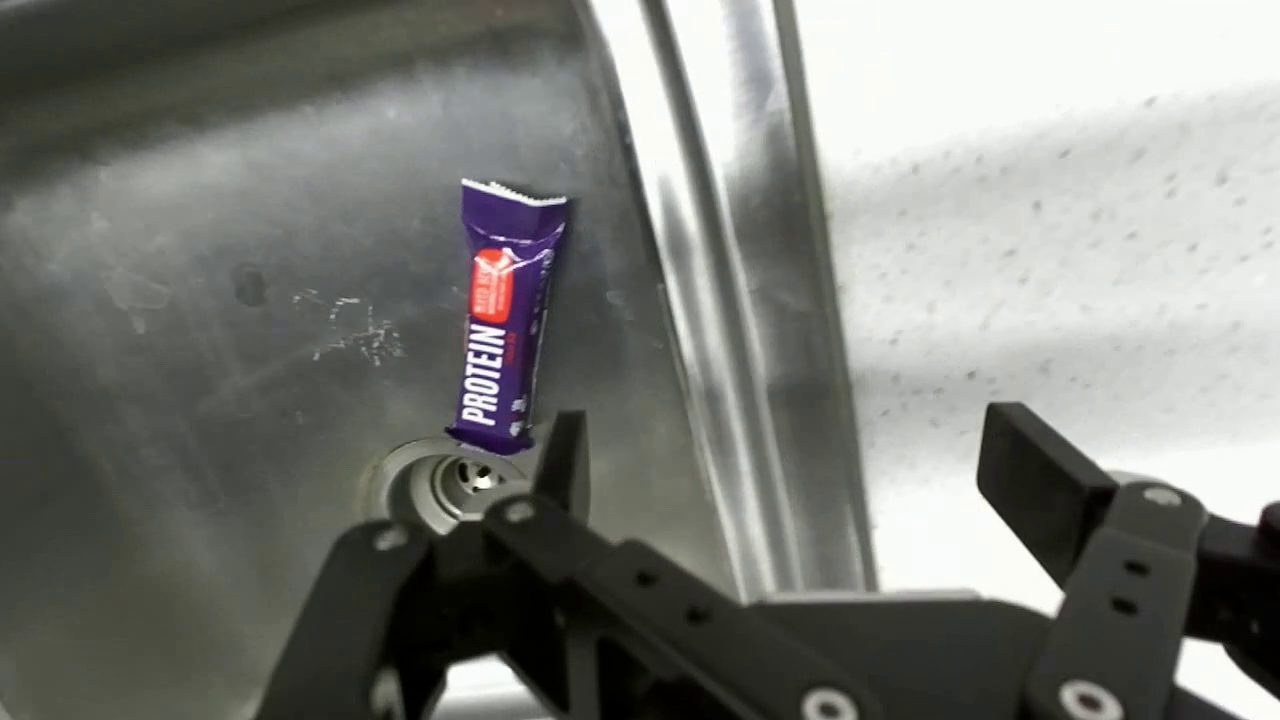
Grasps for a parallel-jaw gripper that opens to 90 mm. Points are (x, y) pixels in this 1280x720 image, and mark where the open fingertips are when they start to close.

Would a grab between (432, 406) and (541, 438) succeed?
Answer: No

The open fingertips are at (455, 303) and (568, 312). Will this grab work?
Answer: Yes

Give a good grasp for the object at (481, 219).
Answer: [[454, 313], [564, 333]]

